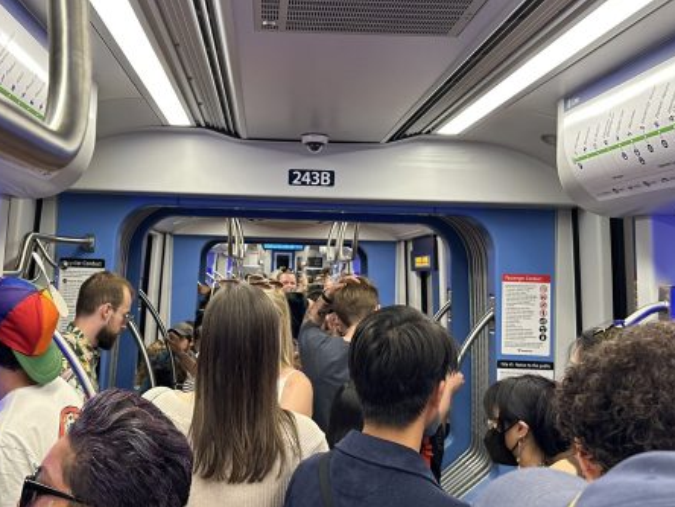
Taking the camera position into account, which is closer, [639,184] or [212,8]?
[212,8]

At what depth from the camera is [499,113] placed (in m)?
3.55

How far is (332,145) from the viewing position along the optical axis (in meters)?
4.26

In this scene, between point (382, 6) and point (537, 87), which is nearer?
point (382, 6)

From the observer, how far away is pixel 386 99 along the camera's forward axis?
3285 millimetres

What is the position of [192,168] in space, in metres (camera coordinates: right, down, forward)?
(-0.90, -0.53, 4.11)

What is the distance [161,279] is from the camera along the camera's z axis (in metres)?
7.93

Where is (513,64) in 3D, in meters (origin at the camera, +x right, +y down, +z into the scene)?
(0.69, -0.75, 2.78)

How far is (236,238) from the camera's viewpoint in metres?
7.49

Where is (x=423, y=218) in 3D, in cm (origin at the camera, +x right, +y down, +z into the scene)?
(63, -26, 518)

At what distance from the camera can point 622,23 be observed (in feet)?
7.60

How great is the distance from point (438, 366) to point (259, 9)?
1.30 metres

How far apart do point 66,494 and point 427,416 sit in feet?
2.72

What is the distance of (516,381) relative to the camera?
2.14 m

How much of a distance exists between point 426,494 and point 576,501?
837 mm

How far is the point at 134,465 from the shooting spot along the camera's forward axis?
1.16 metres

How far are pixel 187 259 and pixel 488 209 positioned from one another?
4922mm

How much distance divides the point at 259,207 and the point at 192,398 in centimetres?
289

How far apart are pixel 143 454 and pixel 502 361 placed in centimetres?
354

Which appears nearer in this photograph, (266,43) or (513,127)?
(266,43)

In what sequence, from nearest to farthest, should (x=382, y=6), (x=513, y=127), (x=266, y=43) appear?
(x=382, y=6) < (x=266, y=43) < (x=513, y=127)

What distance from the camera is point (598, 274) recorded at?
14.0ft

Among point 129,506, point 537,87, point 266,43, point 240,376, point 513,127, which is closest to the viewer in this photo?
point 129,506
